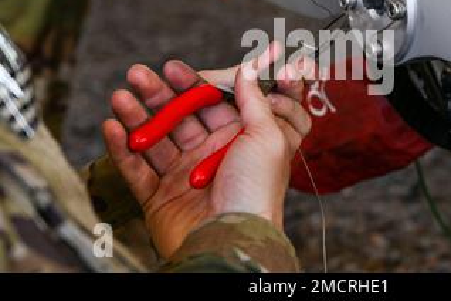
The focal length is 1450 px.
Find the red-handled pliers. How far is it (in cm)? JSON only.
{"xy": [175, 118], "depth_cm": 90.3}
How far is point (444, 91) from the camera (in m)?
1.049
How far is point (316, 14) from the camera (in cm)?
102.4
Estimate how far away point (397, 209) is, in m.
1.667
